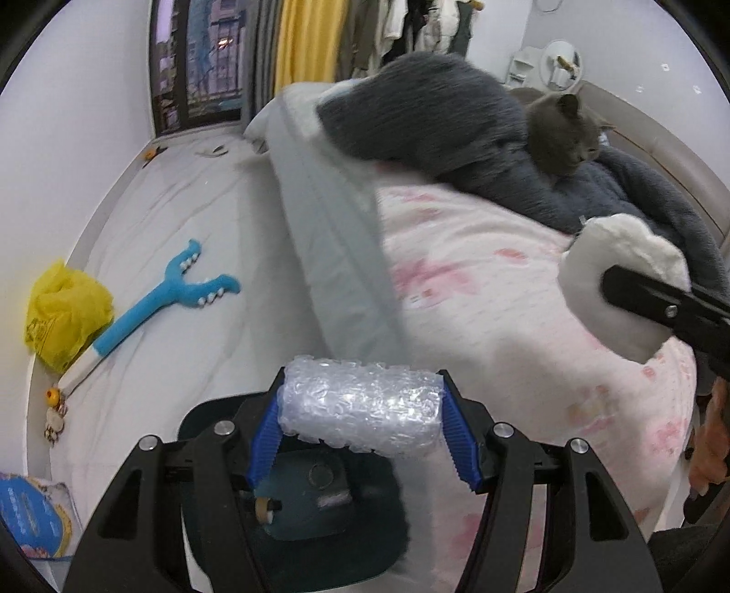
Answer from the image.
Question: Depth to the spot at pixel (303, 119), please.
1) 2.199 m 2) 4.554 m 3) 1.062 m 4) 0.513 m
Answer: 4

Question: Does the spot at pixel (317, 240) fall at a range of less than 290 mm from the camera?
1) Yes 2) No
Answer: 2

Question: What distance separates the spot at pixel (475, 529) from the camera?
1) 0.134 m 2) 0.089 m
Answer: 1

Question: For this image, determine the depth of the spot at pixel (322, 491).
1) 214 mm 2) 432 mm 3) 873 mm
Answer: 2

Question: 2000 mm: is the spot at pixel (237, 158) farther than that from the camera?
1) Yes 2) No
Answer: 2

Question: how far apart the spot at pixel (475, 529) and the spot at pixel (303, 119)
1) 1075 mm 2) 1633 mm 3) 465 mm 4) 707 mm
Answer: 4

